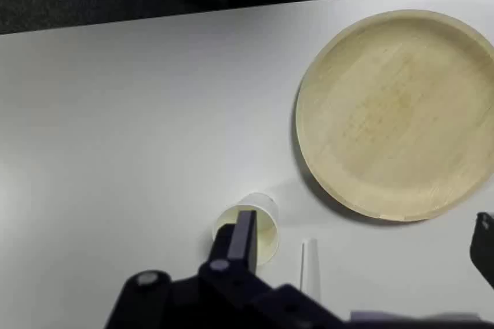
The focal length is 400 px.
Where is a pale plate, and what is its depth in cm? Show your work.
Location: (405, 115)
Edge pixels: (327, 192), (482, 36)
Size in pixels = √((482 - 327)² + (192 - 36)²) = 220 px
Physical size ≈ 24.7 cm
Distance = focal length · physical size / size in pixels = 400 · 24.7 / 220 = 44.9 cm
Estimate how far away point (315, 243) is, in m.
0.54
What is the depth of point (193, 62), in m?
0.50
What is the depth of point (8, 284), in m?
0.60
